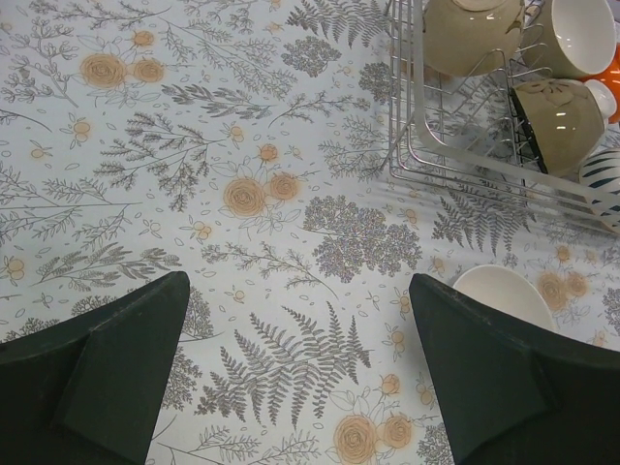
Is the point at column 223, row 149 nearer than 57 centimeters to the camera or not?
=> yes
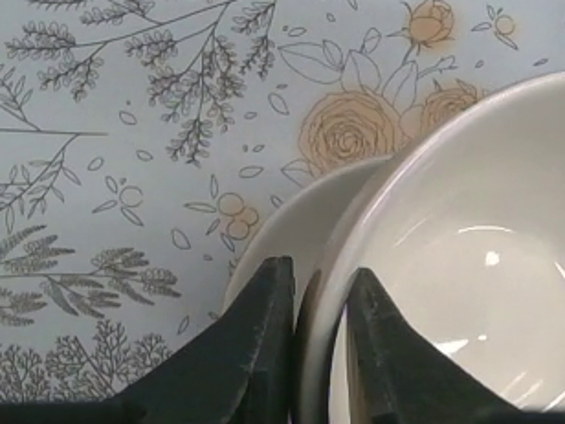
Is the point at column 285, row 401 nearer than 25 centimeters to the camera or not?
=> yes
